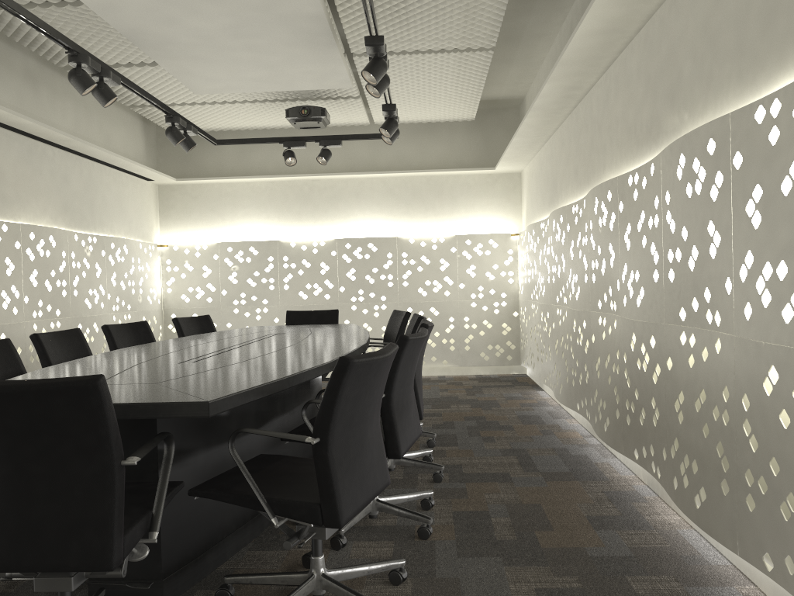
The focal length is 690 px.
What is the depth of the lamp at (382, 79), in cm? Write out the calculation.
Endpoints: (373, 57), (379, 97)
Physical size: about 20.1 cm
Size in pixels = sqrt((379 - 373)^2 + (97 - 57)^2) = 40 px
Distance = focal length * physical size / size in pixels = 690 * 20.1 / 40 = 346.7 cm
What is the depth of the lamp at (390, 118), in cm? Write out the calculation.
Endpoints: (390, 103), (389, 138)
Physical size: about 22.4 cm
Size in pixels = sqrt((390 - 389)^2 + (138 - 103)^2) = 35 px
Distance = focal length * physical size / size in pixels = 690 * 22.4 / 35 = 441.6 cm
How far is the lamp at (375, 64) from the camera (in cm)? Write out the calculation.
Endpoints: (377, 35), (373, 85)
Physical size: about 23.3 cm
Size in pixels = sqrt((377 - 373)^2 + (85 - 35)^2) = 50 px
Distance = focal length * physical size / size in pixels = 690 * 23.3 / 50 = 321.5 cm
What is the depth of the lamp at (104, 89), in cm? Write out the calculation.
Endpoints: (100, 73), (114, 102)
Physical size: about 16.6 cm
Size in pixels = sqrt((114 - 100)^2 + (102 - 73)^2) = 32 px
Distance = focal length * physical size / size in pixels = 690 * 16.6 / 32 = 357.9 cm
